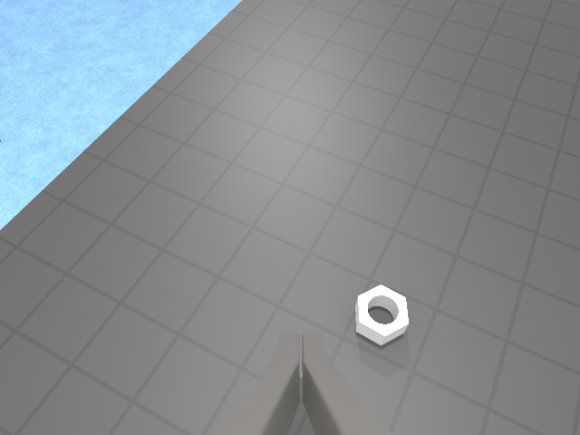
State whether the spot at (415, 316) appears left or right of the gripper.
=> Right
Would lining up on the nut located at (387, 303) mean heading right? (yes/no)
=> Yes
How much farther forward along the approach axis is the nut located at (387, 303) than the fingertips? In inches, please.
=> Approx. 1.4 inches
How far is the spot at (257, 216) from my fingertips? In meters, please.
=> Approx. 0.083 meters
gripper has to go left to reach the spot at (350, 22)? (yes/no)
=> No
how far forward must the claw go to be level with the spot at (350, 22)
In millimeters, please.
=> Approx. 172 millimeters
